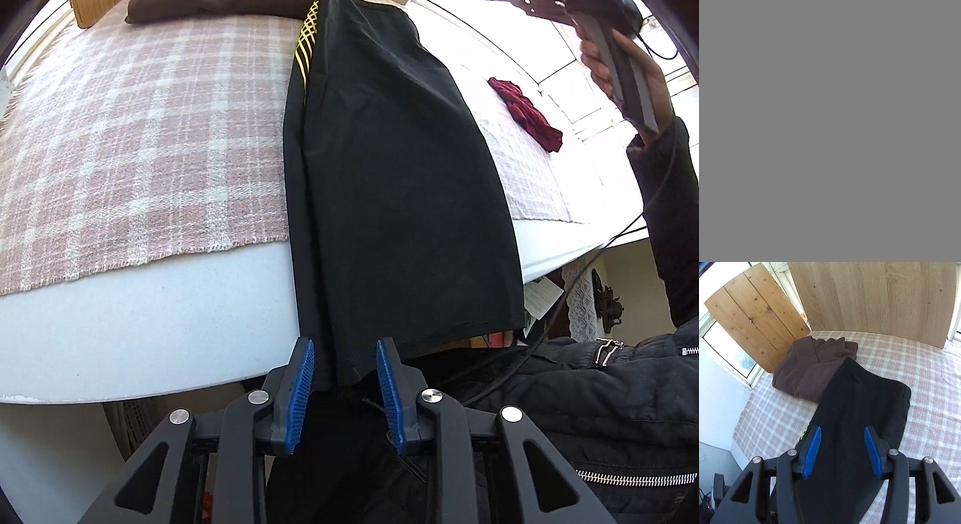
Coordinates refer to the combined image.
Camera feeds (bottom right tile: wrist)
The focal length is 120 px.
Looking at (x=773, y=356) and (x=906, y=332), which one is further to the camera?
(x=773, y=356)

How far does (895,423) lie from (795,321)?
50.4 centimetres

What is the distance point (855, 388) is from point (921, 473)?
0.732 feet

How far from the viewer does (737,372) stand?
420mm

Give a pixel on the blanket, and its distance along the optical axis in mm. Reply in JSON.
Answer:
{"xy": [942, 383], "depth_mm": 215}

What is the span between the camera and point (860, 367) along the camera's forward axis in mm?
275

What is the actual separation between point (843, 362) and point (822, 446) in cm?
19.4

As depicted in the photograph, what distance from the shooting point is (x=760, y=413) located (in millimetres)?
370

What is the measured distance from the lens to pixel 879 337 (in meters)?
0.35

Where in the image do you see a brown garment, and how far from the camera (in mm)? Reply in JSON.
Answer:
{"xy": [811, 370], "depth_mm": 306}

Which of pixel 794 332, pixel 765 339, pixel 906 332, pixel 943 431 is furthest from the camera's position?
pixel 794 332

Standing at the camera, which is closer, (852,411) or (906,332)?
(852,411)

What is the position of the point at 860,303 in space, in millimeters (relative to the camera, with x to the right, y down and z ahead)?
(87, -281, 307)

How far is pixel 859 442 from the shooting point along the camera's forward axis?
21.5 cm

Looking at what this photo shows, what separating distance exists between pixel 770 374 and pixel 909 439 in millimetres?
493

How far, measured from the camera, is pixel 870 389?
0.836 feet

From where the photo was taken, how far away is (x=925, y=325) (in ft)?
0.82

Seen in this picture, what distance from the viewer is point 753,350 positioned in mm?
367

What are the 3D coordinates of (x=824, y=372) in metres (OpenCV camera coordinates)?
(-0.013, -0.049, 0.291)
